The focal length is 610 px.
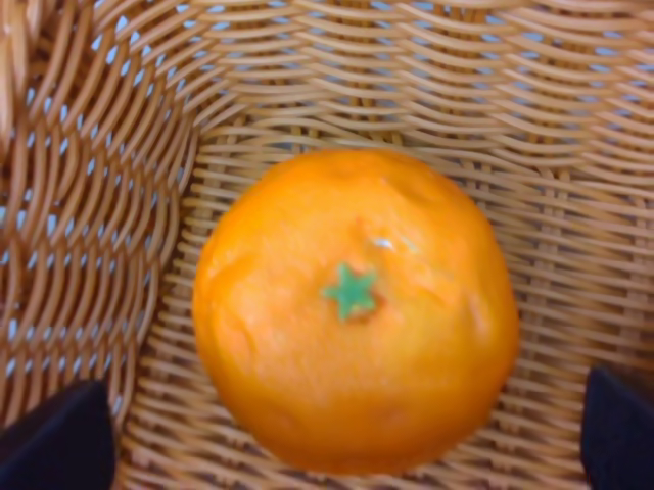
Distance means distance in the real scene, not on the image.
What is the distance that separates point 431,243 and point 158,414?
10.3cm

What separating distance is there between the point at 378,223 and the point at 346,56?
0.06 meters

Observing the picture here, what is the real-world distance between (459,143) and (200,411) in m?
0.11

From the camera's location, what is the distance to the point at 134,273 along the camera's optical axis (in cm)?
18.0

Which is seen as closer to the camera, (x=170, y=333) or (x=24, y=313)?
(x=24, y=313)

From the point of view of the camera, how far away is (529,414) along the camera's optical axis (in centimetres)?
17.2

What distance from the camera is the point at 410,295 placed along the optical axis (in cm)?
13.2

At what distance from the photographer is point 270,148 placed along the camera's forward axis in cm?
19.3

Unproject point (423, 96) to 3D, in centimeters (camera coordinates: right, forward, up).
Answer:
(2.8, 17.4, 4.3)

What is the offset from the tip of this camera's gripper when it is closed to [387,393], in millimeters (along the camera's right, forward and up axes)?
(9, 10, 0)

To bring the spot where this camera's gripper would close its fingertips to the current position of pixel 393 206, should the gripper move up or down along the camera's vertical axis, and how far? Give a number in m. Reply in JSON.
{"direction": "up", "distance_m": 0.040}

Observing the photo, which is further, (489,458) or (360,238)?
(489,458)

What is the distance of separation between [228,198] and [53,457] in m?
0.11

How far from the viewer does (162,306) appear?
0.629 ft

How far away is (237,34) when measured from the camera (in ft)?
0.55

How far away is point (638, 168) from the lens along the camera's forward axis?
6.82 inches

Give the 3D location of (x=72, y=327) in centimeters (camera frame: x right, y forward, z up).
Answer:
(-6.6, 16.1, -2.0)

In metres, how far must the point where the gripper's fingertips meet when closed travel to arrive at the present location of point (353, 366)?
0.01

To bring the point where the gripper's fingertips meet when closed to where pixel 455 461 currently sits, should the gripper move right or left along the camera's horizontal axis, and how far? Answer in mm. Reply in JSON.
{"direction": "right", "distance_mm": 32}

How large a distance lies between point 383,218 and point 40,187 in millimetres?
79

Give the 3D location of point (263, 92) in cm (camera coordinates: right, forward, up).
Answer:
(-1.8, 18.4, 4.7)

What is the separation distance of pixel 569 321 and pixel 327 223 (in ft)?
0.27

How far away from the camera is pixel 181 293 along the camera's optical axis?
0.19 m

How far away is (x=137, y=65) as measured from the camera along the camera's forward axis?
16.3 centimetres

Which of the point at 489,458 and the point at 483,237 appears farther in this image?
the point at 489,458
